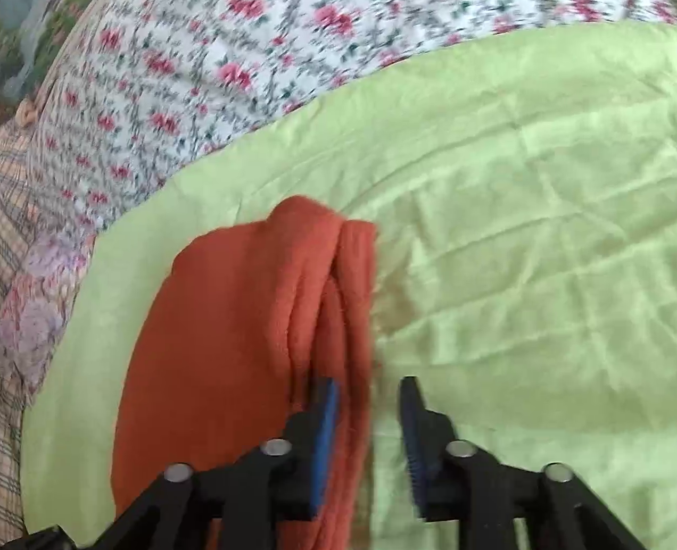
[request] Range to the point at x=378, y=444, in cm?
[reply] 12.8 cm
[request] Depth reading at the point at x=121, y=333, in cm?
[reply] 37.4 cm
[request] Which object lies further away from the lens, the point at x=161, y=128 or the point at x=337, y=168?
[reply] The point at x=161, y=128
[request] Find the depth of the point at x=270, y=497. Report lengths in cm.
[reply] 6.0 cm
